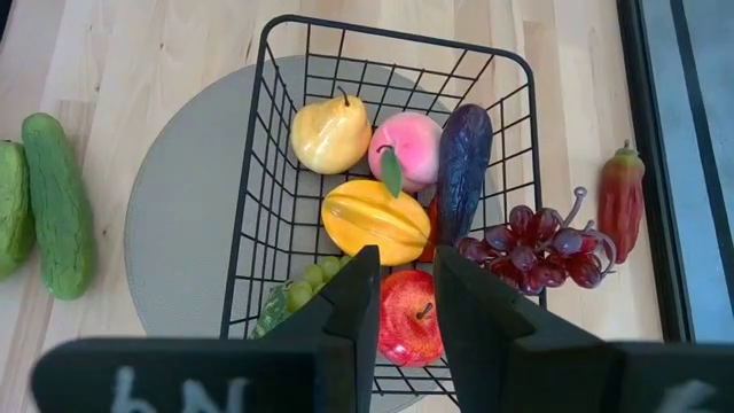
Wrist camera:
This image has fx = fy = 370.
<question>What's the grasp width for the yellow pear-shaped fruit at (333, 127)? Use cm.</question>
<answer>Around 7.2 cm.</answer>
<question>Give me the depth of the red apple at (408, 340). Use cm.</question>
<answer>Around 29.3 cm.</answer>
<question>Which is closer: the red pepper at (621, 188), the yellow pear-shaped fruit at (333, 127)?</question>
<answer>The yellow pear-shaped fruit.</answer>
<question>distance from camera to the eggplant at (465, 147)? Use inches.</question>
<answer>Around 12.4 in.</answer>
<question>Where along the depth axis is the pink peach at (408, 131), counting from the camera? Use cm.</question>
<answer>Around 34.1 cm.</answer>
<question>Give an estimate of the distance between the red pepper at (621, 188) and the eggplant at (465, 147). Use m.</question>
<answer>Around 0.234 m.</answer>
